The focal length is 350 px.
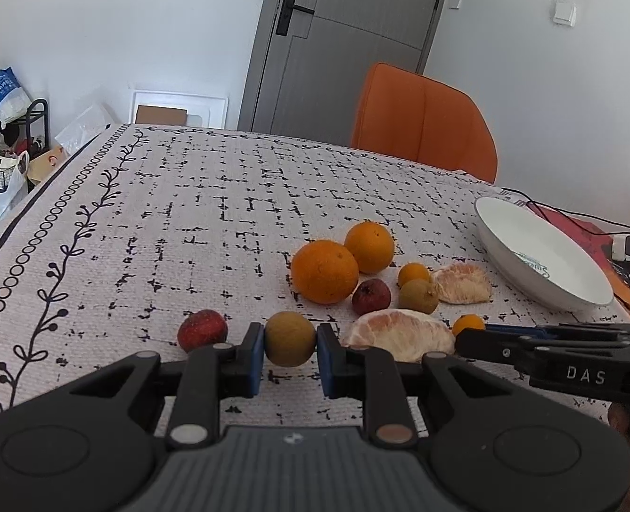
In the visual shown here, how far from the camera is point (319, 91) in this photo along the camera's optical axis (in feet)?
5.22

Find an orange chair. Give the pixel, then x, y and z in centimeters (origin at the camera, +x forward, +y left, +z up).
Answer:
[423,120], at (84.4, -29.0, 35.2)

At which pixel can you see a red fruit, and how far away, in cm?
[202, 331], 15.8 cm

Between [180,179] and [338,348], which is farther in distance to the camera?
[180,179]

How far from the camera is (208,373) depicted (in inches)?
3.25

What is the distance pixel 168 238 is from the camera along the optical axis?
0.764 ft

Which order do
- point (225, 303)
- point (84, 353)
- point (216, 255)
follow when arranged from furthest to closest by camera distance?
point (216, 255) > point (225, 303) > point (84, 353)

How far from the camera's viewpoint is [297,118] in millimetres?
1643

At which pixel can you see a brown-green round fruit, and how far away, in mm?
[290, 338], 136 mm

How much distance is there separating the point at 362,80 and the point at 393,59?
213mm

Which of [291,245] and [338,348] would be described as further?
[291,245]

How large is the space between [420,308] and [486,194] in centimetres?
39.2

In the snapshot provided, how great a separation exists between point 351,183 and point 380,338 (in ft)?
0.81

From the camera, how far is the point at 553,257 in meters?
0.39

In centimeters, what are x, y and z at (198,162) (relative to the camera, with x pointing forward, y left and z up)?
(35.6, 12.5, 10.2)

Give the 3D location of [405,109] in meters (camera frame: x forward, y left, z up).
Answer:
(0.784, -0.224, 0.356)

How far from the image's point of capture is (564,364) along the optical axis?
0.13 m

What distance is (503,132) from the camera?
1.16m

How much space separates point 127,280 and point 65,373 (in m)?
0.07

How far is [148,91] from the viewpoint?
1370 millimetres
